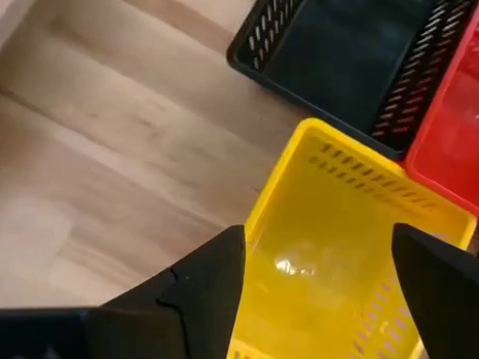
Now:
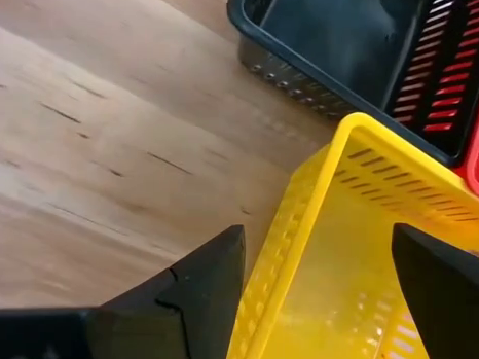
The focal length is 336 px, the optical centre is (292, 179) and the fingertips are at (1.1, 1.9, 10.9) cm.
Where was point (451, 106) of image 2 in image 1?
[411, 113]
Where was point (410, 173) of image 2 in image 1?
[362, 163]
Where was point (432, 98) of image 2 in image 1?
[403, 107]
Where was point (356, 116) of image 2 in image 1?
[310, 120]
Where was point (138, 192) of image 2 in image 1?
[186, 172]
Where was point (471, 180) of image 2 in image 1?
[410, 169]
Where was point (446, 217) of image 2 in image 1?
[412, 203]
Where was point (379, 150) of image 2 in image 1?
[336, 145]
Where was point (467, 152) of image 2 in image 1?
[409, 147]
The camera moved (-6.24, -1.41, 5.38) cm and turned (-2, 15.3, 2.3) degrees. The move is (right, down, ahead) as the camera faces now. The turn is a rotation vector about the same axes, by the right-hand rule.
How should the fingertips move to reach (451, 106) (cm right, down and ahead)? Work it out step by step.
Same point in image 1: (411, 113)
Lens distortion: small
Without the rotation = (411, 113) rotated by (2, -15.3, -2.3) degrees = (314, 102)
Shift in x = 314 - 451 = -137 px
Pixels from centre = 314 - 292 = 22 px
Depth = (focal length * move right - pixels from centre * move ahead) / shift = (336 * (-6.24) - 22 * 5.38) / (-137) = (-2096.64 - 118.36) / (-137) = -2215 / (-137) = 16.2 cm
Right of the camera = (x - centre x) * depth / focal length = (451 - 292) * 16.2 / 336 = 7.7 cm
Down from the camera = (y - centre y) * depth / focal length = (106 - 179) * 16.2 / 336 = -3.5 cm
From the fingertips = (right, down, depth) - fingertips = (7.7, -3.5, 16.2) - (1.1, 1.9, 10.9) = (6.6, -5.4, 5.3) cm
Between the fingers? no
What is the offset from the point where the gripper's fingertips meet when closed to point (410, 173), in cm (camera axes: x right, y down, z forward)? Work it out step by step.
Same point in image 1: (362, 163)
Lens distortion: small
Without the rotation = (362, 163) rotated by (2, -15.3, -2.3) degrees = (270, 151)
Shift in x = 270 - 410 = -140 px
Pixels from centre = 270 - 292 = -22 px
Depth = (focal length * move right - pixels from centre * move ahead) / shift = (336 * (-6.24) - (-22) * 5.38) / (-140) = (-2096.64 - (-118.36)) / (-140) = -1978.28 / (-140) = 14.1 cm
Right of the camera = (x - centre x) * depth / focal length = (410 - 292) * 14.1 / 336 = 5.0 cm
Down from the camera = (y - centre y) * depth / focal length = (173 - 179) * 14.1 / 336 = -0.3 cm
From the fingertips = (right, down, depth) - fingertips = (5.0, -0.3, 14.1) - (1.1, 1.9, 10.9) = (3.9, -2.2, 3.2) cm
Between the fingers? no
